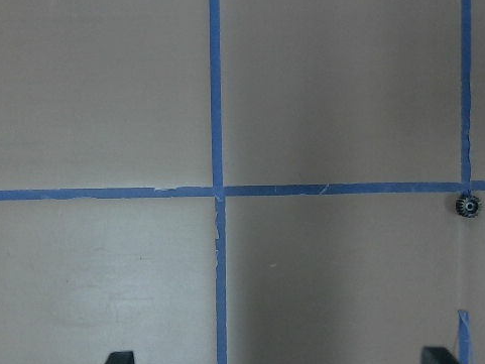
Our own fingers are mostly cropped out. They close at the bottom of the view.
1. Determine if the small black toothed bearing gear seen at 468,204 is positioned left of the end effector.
No.
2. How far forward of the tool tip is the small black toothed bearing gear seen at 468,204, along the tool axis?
29.9cm from the fingertips.
